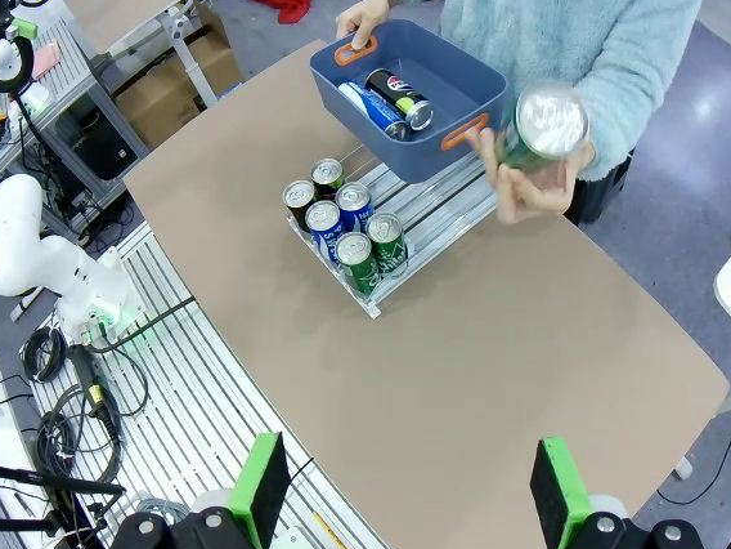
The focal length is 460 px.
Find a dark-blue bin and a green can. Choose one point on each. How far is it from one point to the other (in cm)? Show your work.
Dark-blue bin: at (463, 89), depth ~ 69.9 cm
Green can: at (384, 228), depth ~ 64.8 cm
Offset across the image ~ 28.1 cm
Depth offset = 69.9 - 64.8 = 5.1 cm
Straight-line distance = sqrt(offset across the image**2 + depth offset**2) = sqrt(28.1**2 + 5.1**2) = 28.6 cm
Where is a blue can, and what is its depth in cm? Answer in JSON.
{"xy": [323, 222], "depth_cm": 65.8}
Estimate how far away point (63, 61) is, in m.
1.385
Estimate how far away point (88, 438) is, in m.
0.851
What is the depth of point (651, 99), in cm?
56.7
